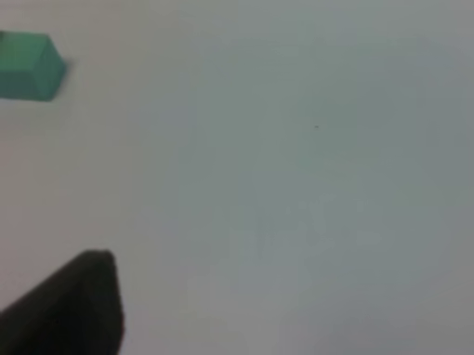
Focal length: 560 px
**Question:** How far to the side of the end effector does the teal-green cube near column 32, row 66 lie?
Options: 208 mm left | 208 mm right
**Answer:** 208 mm left

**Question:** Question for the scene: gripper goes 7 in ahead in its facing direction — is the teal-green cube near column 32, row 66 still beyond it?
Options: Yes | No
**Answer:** Yes

